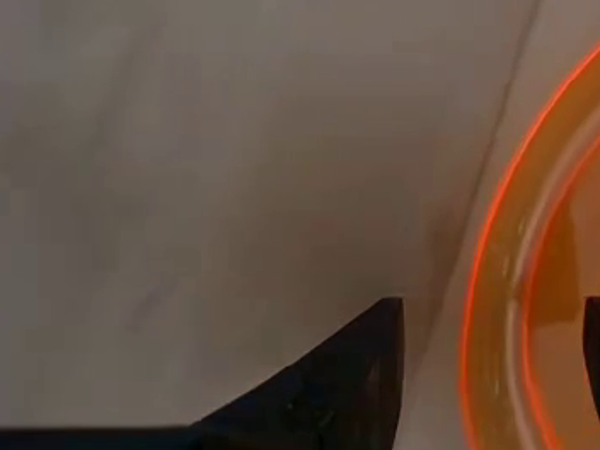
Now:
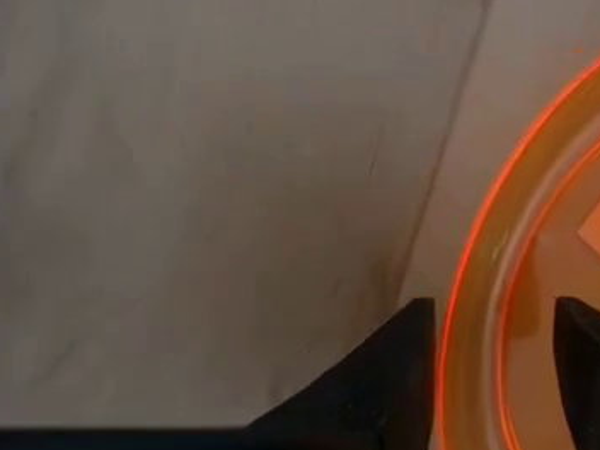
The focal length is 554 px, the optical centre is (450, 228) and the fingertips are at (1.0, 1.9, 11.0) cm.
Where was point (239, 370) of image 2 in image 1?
[297, 329]
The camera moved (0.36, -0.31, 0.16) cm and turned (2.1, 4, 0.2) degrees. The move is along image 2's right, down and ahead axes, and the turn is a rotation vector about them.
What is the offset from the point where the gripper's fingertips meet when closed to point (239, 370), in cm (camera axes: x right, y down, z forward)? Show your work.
Match in image 1: (297, 329)
Lens distortion: small
Without the rotation = (297, 329) rotated by (-2.1, -4, -0.2) degrees = (254, 353)
Disparity in y = 353 - 370 = -17 px
Pixels from centre = 353 - 228 = 125 px
Depth = (focal length * move down - pixels from centre * move ahead) / disparity = (554 * (-0.31) - 125 * 0.16) / (-17) = (-171.74 - 20) / (-17) = -191.74 / (-17) = 11.3 cm
Right of the camera = (x - centre x) * depth / focal length = (239 - 450) * 11.3 / 554 = -4.3 cm
Down from the camera = (y - centre y) * depth / focal length = (370 - 228) * 11.3 / 554 = 2.9 cm
From the fingertips = (right, down, depth) - fingertips = (-4.3, 2.9, 11.3) - (1.0, 1.9, 11.0) = (-5.3, 1.0, 0.3) cm
Would the fingertips close on that exact spot? no
